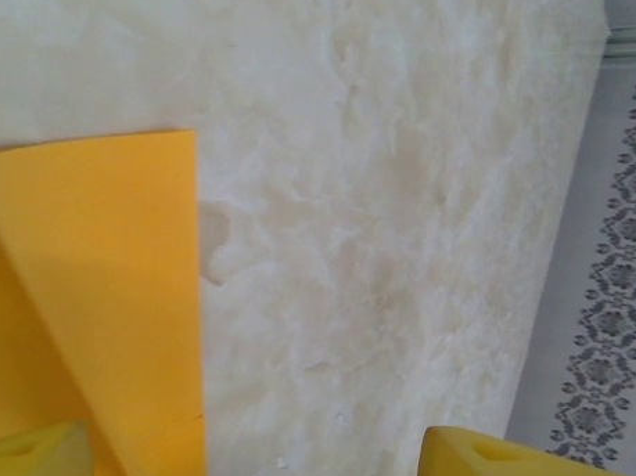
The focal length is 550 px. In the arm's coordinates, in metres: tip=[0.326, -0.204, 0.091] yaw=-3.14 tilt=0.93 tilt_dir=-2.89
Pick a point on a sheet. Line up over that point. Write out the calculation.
Sheet: pixel (96, 276)
Spot straight below the gripper: (20, 339)
Offset right in the image ≈ 0.024 m
Offset up in the image ≈ 0.012 m
Image right, in the arm's axes = (cos(yaw), sin(yaw)) = (cos(-3.14), sin(-3.14)) = (-1.000, -0.002)
Image up, in the arm's axes = (-sin(yaw), cos(yaw)) = (0.002, -1.000)
Move = offset right · image right + offset up · image up = 0.024 · (-1.000, -0.002) + 0.012 · (0.002, -1.000) = (-0.024, -0.012) m
Target = tip + move = (0.326, -0.204) + (-0.024, -0.012) = (0.302, -0.216) m
Distance to move = √((-0.024)² + (-0.012)²) = 0.027 m
Lined up before the move (within 0.02 m)? 0.027 ≥ 0.02, so no
